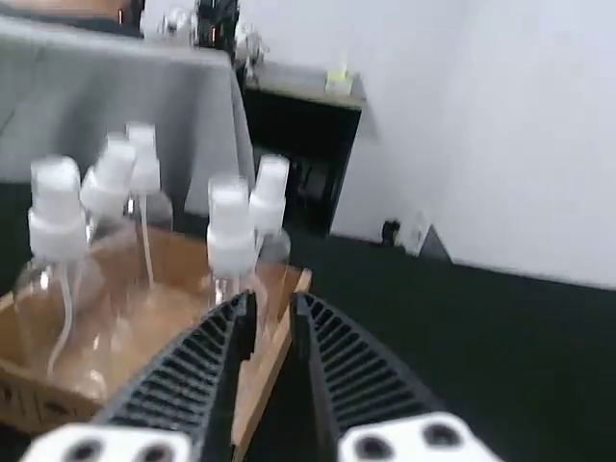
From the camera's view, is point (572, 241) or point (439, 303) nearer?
point (439, 303)

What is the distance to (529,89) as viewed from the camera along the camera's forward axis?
41.92 inches

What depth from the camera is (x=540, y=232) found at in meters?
1.01

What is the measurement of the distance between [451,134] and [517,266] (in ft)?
1.66

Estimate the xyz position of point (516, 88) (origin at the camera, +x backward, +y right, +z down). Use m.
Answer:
(-1.114, 0.542, -0.349)

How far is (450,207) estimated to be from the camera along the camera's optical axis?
138.7 centimetres

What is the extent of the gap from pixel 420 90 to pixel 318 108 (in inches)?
14.31

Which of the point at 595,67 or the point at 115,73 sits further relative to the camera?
the point at 595,67

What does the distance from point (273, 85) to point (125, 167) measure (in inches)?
47.61

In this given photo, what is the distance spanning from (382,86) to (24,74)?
1.23m

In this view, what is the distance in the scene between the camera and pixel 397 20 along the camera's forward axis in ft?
4.84

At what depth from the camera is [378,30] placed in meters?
1.53

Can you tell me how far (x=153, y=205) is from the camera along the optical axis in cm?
30.6

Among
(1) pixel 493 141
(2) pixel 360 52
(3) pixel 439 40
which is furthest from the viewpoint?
(2) pixel 360 52

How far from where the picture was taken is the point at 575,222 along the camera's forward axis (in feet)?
3.01

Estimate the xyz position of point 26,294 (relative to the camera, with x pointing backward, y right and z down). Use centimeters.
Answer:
(-21.1, -13.3, 3.3)

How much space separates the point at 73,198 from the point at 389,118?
59.21 inches

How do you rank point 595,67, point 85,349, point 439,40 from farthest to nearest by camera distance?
point 439,40 → point 595,67 → point 85,349

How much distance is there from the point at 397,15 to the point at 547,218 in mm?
867

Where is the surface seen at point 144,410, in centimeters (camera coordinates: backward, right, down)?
(-8.3, -3.0, 3.5)

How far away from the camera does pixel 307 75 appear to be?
157.2cm

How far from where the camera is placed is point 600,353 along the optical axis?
0.36 metres
